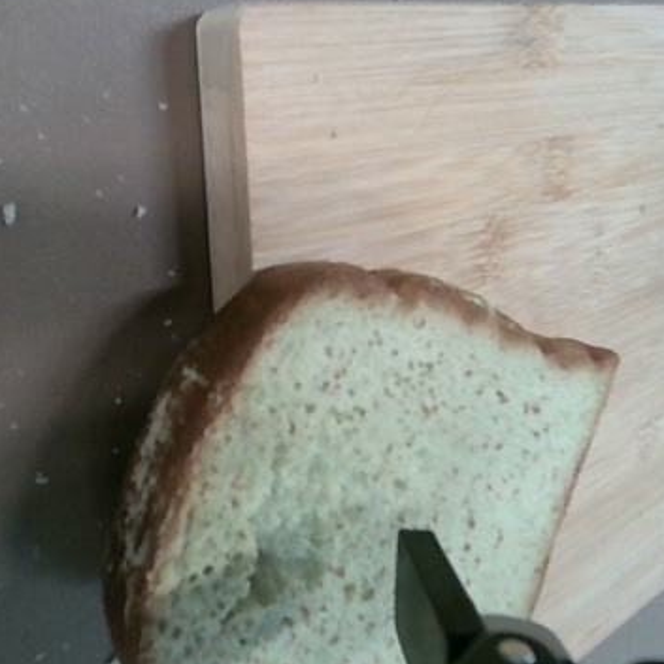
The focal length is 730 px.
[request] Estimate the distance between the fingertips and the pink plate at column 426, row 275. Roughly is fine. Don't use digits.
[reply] No pink plate visible.
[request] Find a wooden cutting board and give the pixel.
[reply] column 478, row 129
